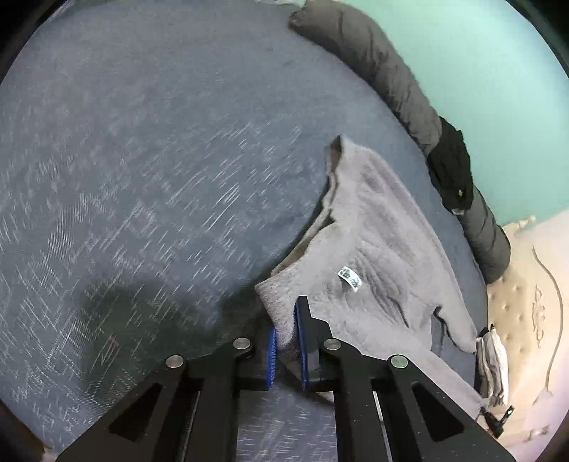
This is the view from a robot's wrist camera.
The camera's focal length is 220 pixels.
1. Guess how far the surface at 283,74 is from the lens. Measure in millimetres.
307 millimetres
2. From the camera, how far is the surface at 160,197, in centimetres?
13.6 centimetres
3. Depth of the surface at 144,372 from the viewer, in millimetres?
93 millimetres
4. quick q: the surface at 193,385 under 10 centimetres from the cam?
yes
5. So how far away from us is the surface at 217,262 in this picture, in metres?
0.149 metres
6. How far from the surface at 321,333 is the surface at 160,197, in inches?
5.4 inches
